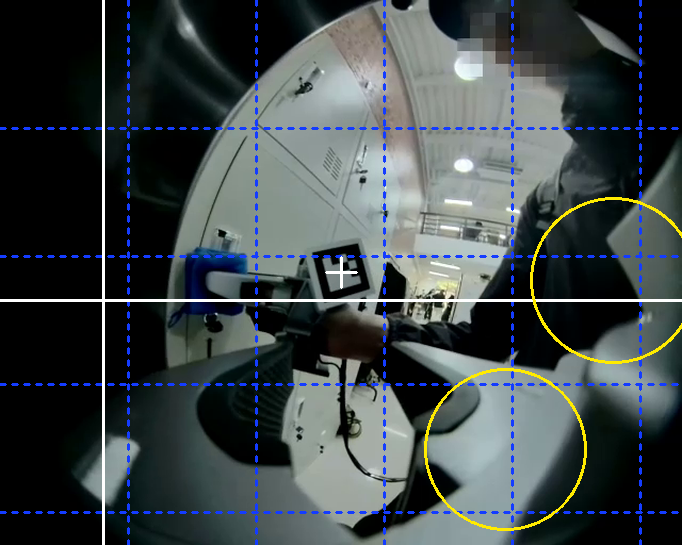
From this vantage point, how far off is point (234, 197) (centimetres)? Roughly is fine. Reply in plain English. 18 centimetres.
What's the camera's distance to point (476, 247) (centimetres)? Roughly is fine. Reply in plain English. I'd say 344 centimetres.
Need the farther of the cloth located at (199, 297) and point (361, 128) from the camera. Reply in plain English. Probably point (361, 128).
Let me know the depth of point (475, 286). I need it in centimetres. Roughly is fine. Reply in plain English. Roughly 333 centimetres.
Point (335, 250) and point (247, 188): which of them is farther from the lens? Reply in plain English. Point (247, 188).
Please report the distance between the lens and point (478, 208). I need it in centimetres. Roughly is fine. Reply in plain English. It's about 383 centimetres away.
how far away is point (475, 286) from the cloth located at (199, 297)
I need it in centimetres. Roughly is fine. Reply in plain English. The distance is about 474 centimetres.
